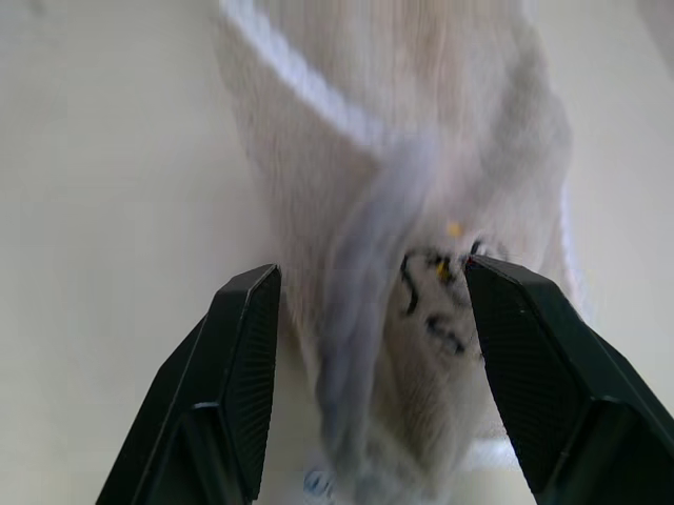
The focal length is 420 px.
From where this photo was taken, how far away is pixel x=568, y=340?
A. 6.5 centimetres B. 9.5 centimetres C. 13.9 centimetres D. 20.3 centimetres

A.

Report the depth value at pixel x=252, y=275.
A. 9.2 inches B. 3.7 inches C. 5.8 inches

B.

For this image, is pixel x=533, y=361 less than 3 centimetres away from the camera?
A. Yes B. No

B.

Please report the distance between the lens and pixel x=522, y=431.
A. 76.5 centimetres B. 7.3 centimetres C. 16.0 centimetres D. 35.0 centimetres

B.

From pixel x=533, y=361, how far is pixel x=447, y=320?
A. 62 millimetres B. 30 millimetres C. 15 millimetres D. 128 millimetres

B.

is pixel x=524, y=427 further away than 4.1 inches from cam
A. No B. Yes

A.

